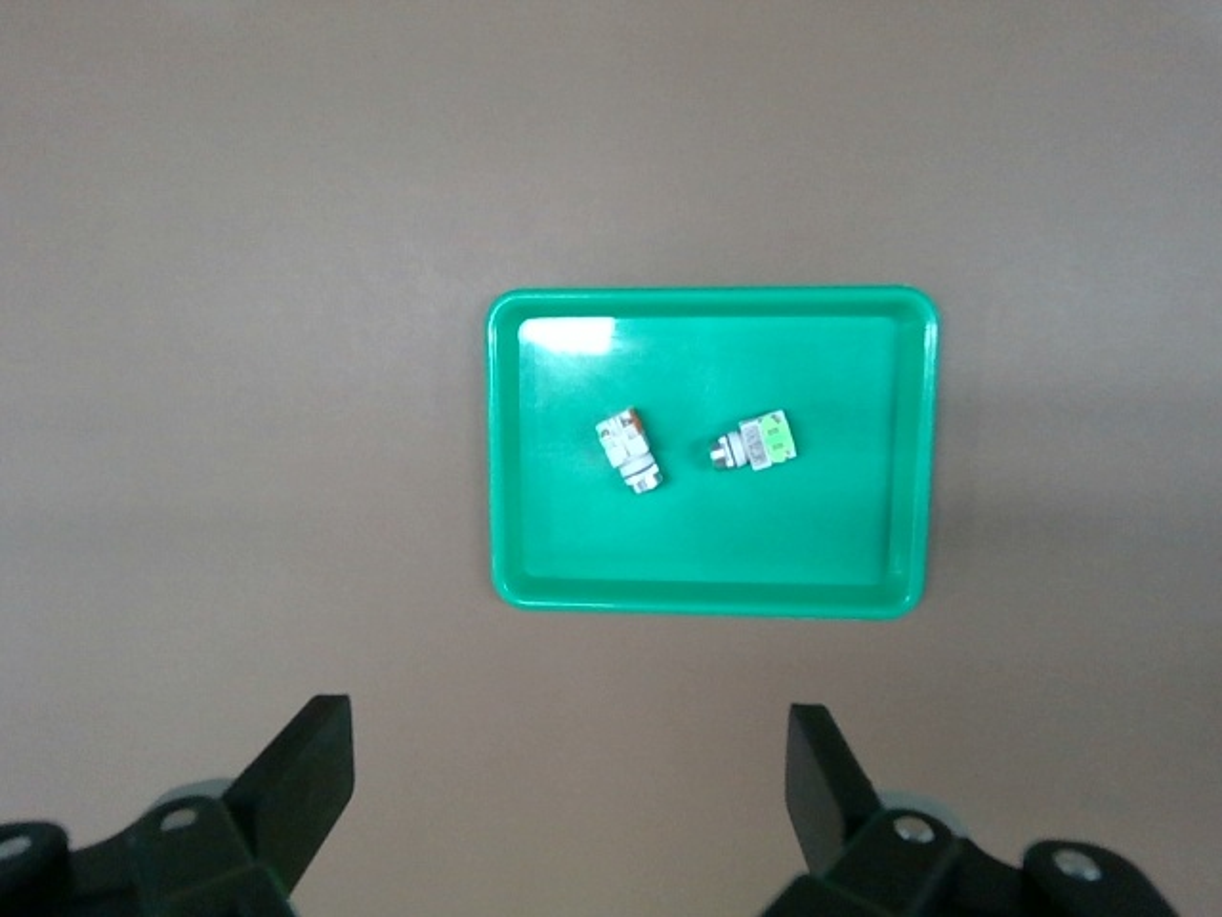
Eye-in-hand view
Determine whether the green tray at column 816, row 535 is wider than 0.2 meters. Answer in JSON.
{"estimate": true}

